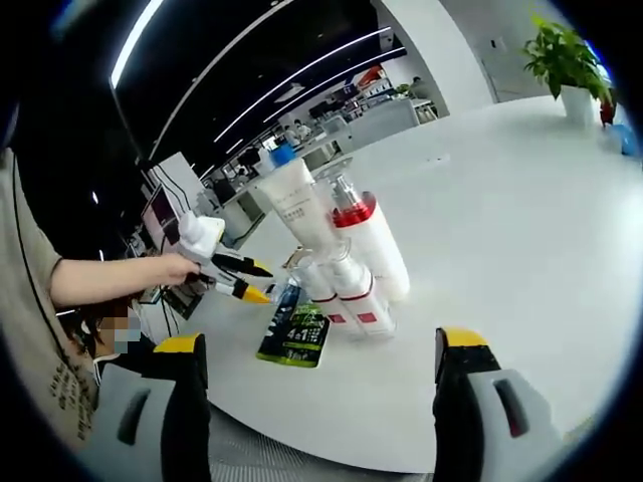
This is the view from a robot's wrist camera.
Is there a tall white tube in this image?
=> Yes
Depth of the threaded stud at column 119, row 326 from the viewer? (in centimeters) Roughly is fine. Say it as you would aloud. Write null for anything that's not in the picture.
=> null
